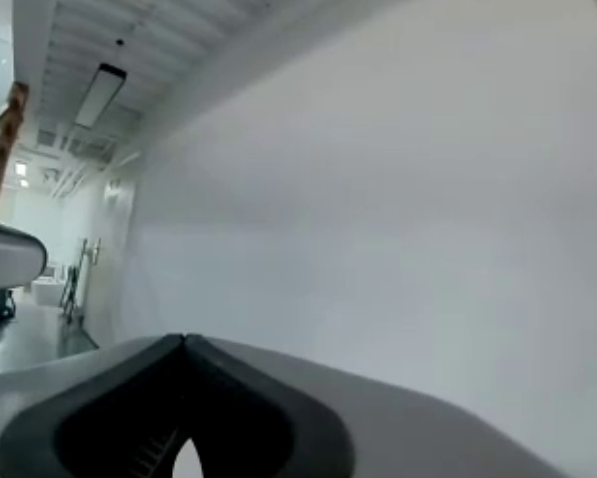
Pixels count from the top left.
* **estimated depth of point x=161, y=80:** 1.739 m
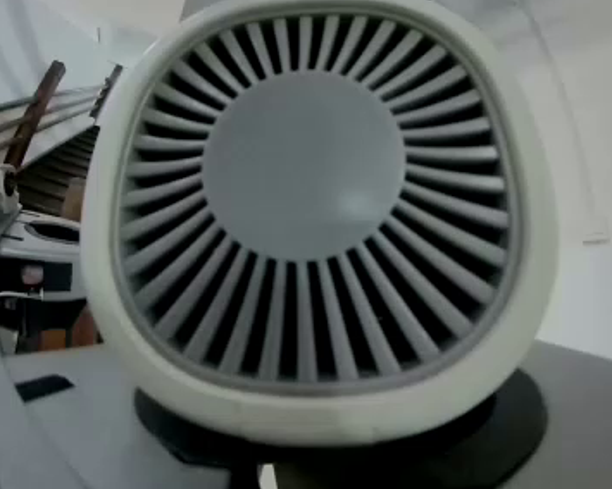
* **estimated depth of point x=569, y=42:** 0.418 m
